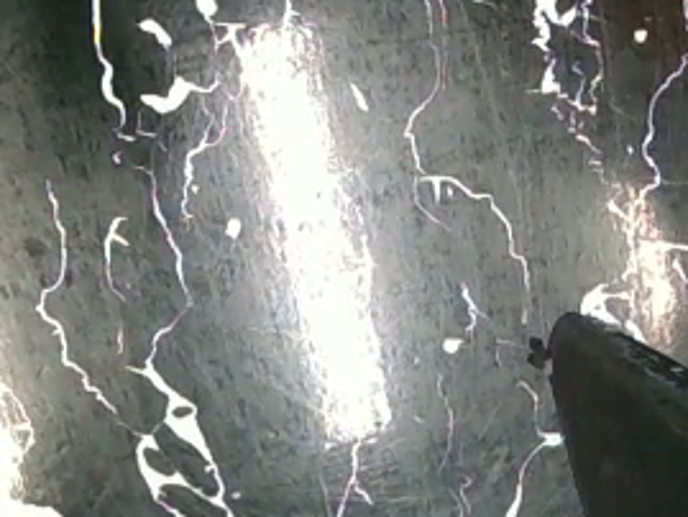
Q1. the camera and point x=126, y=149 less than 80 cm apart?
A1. yes

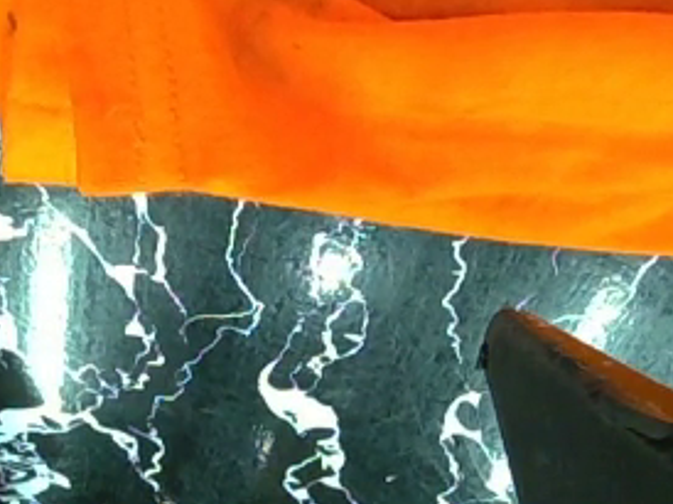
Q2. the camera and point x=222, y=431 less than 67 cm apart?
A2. yes

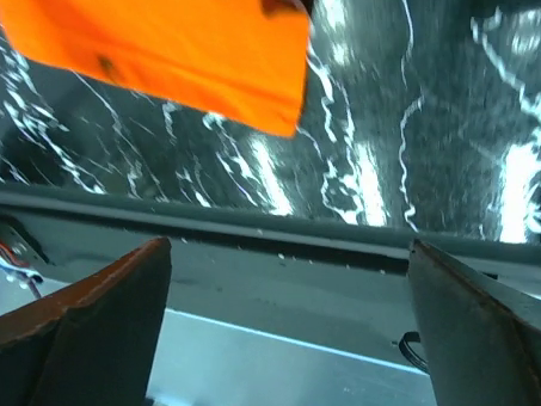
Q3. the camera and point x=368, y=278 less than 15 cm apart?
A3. no

